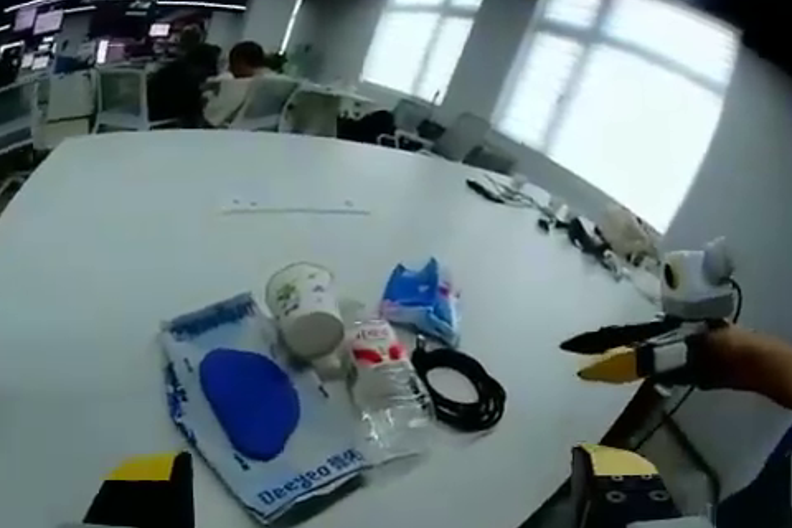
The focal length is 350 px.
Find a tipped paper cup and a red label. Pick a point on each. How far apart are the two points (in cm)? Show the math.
Tipped paper cup: pixel (306, 309), depth ~ 30.0 cm
Red label: pixel (375, 350), depth ~ 30.6 cm
Difference in the image plane ~ 7.0 cm
Depth difference = 30.6 - 30.0 = 0.6 cm
Straight-line distance = sqrt(difference in the image plane**2 + depth difference**2) = sqrt(7.0**2 + 0.6**2) = 7.0 cm
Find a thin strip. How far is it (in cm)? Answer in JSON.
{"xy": [297, 207], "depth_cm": 61.1}
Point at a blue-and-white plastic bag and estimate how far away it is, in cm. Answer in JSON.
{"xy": [254, 403], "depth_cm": 27.3}
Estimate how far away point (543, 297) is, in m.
0.63
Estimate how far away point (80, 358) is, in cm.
24.5
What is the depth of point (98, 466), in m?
0.19
